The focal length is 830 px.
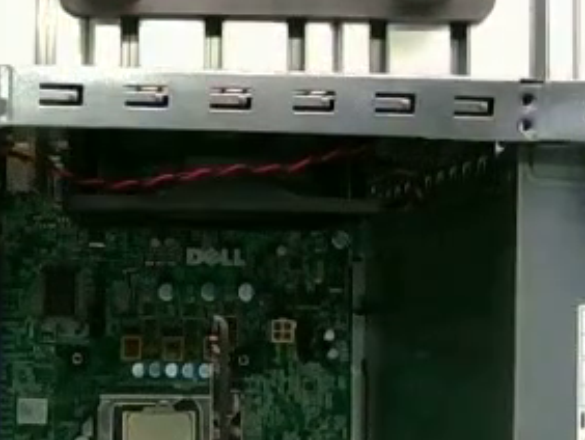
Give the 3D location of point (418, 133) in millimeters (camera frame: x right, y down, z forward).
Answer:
(33, -23, 230)

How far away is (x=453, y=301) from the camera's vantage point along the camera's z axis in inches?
11.45

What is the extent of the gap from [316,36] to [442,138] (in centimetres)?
18.5

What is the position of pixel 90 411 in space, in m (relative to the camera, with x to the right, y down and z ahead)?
(-0.089, 0.085, 0.351)

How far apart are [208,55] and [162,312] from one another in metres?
0.13

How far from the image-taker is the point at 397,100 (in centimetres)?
22.7

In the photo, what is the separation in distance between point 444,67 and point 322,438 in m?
0.19

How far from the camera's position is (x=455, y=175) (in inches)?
11.48

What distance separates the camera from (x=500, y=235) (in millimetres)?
257

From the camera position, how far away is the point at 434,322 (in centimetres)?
30.8

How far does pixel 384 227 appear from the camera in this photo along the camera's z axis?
368mm

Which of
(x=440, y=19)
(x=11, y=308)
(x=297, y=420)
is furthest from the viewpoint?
(x=440, y=19)

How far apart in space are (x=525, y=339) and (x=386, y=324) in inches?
4.80

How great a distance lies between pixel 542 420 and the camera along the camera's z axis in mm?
245

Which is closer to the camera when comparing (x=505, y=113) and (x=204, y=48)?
(x=505, y=113)

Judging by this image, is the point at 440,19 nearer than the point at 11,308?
No

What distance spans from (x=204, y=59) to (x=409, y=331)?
0.522 ft

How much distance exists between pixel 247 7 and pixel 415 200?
0.13m

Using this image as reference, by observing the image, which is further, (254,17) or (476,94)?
(254,17)

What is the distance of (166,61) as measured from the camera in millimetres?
387

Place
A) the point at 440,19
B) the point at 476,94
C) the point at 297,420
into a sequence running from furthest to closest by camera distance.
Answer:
the point at 440,19, the point at 297,420, the point at 476,94

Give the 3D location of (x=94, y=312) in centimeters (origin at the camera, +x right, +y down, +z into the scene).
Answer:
(-8.8, 4.1, 35.5)

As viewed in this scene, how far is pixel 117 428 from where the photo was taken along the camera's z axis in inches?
13.73
